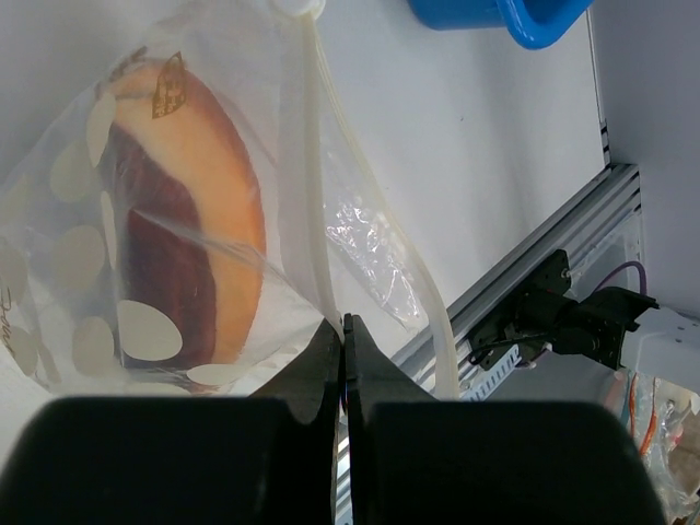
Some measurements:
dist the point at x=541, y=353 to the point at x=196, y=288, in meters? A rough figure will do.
about 0.52 metres

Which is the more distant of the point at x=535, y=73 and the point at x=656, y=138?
the point at x=656, y=138

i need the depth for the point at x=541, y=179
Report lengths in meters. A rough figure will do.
about 0.55 metres

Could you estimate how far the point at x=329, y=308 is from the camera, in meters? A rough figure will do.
about 0.14 metres

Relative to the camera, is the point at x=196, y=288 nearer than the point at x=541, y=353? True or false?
true

